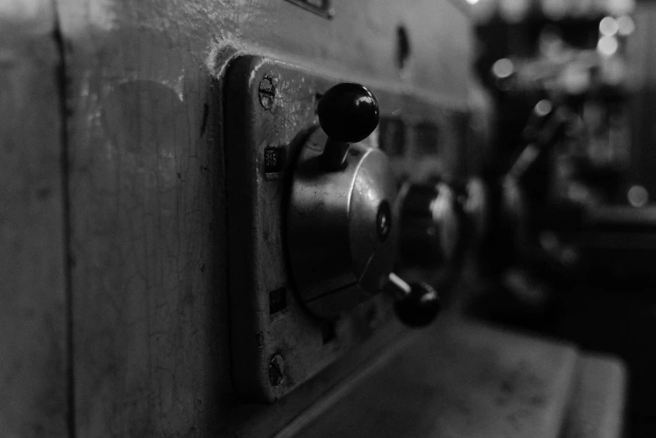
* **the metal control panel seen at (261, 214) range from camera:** 46.8 centimetres
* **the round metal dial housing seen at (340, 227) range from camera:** 48.3 centimetres
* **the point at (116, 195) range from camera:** 40.0 centimetres
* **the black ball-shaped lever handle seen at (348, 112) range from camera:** 45.0 centimetres
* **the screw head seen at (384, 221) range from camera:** 52.0 centimetres
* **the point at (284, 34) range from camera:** 51.9 centimetres
